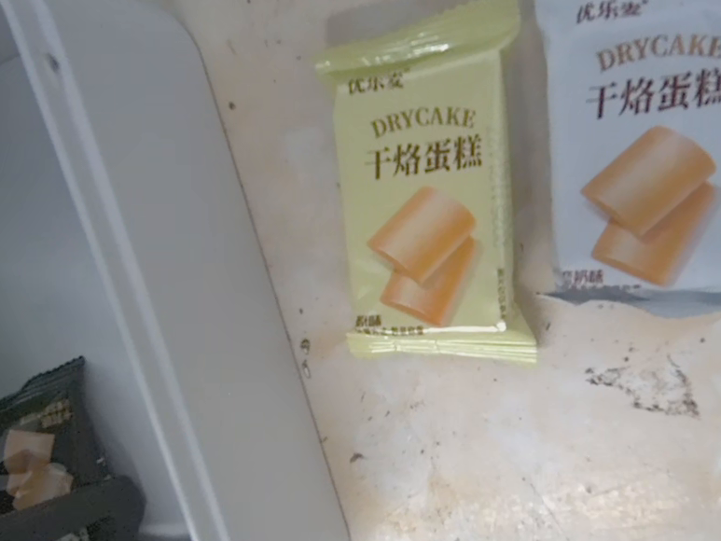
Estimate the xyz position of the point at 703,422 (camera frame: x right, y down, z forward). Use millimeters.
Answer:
(91, 38, 153)

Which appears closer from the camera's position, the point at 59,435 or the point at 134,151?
the point at 134,151

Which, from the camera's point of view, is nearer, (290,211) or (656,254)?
(656,254)

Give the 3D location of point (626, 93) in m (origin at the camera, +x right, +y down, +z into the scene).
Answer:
(0.061, -0.037, 0.137)

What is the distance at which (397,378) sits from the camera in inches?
7.36

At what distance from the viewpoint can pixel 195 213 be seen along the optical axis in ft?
0.582

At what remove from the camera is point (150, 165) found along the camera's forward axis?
0.167 meters

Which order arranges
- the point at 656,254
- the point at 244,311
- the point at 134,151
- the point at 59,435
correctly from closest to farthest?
the point at 656,254 → the point at 134,151 → the point at 244,311 → the point at 59,435

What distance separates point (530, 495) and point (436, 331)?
5.6 centimetres

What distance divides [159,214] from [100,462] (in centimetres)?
10.5

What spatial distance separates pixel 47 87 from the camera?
0.489 ft

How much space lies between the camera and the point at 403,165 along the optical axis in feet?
0.530

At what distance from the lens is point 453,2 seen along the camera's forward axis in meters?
0.164

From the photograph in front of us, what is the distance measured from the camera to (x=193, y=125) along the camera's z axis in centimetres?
18.6

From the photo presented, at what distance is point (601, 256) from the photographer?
0.467ft

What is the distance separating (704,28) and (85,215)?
0.140 meters
